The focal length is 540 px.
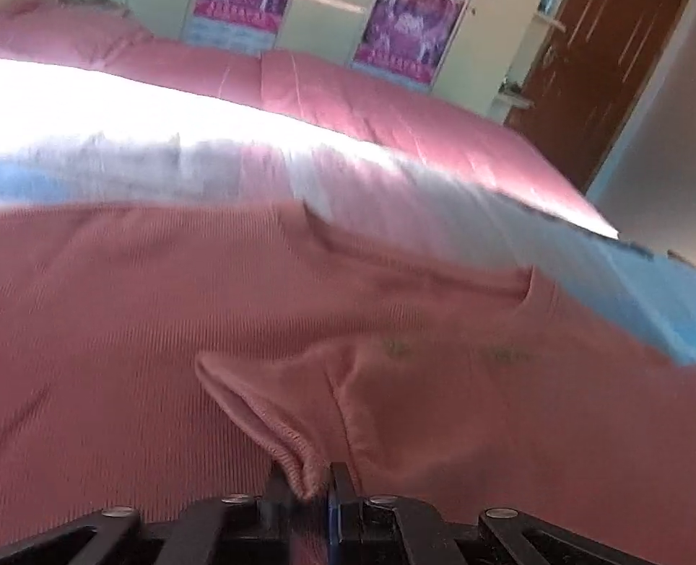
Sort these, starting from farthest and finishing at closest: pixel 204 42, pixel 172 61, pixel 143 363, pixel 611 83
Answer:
1. pixel 611 83
2. pixel 204 42
3. pixel 172 61
4. pixel 143 363

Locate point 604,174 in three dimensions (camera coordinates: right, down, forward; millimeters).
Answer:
(1682, -747, 3229)

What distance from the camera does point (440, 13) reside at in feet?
7.357

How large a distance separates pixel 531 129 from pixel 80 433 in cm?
317.2

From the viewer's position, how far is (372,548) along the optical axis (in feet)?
0.307

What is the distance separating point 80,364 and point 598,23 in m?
3.193

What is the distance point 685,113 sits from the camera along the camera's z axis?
274.1cm

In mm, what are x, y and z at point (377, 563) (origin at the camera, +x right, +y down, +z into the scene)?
(6, 53, 93)

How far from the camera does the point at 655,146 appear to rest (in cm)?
297.2

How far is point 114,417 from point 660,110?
3651 mm

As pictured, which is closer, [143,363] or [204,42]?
[143,363]

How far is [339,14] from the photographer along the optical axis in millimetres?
2198

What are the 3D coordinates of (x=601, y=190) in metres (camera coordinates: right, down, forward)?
(1.698, -0.657, 3.328)

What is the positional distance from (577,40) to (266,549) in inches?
125.31

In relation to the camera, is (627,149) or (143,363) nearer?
(143,363)

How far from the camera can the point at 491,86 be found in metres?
2.508

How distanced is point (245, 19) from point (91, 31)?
981 millimetres

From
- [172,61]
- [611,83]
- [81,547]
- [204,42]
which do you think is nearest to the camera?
[81,547]

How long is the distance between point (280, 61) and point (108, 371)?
1.482 m

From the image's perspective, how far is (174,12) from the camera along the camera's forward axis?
6.806 feet

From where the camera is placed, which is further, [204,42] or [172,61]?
[204,42]

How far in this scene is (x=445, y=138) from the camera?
136.5 cm

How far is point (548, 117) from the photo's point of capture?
9.569 ft
